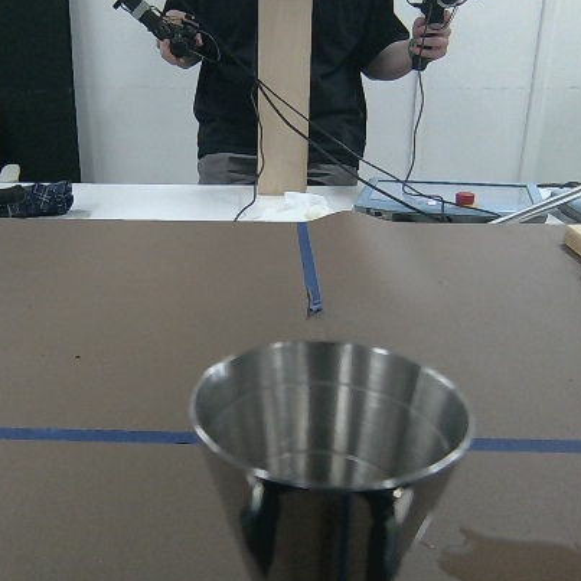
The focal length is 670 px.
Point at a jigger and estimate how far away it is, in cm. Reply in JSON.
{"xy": [333, 440], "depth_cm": 14.0}
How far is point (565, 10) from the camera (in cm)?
235.2
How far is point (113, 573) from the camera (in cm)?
23.7
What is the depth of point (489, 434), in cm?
31.9
